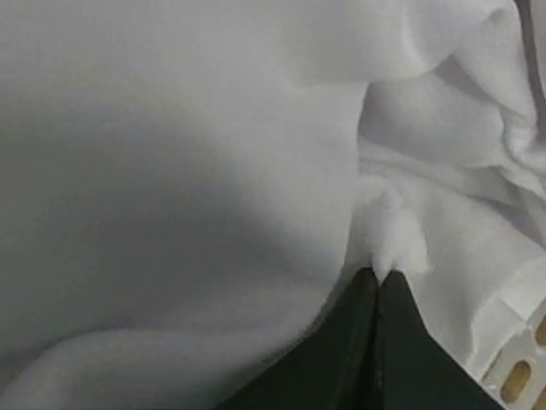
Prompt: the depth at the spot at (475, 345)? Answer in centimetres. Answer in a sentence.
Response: The range from the camera to the spot at (475, 345) is 15.3cm.

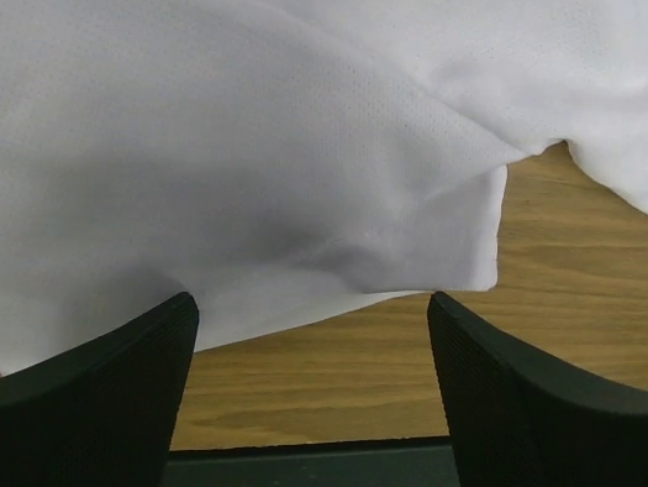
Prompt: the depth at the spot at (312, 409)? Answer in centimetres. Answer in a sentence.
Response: The range from the camera to the spot at (312, 409) is 19.8cm.

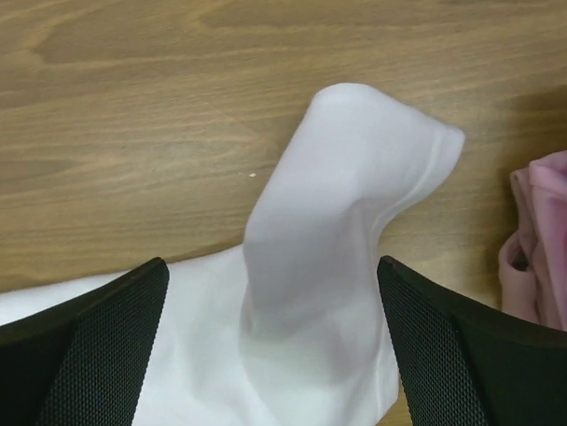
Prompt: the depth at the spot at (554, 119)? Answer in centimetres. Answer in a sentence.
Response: The range from the camera to the spot at (554, 119) is 19.6cm.

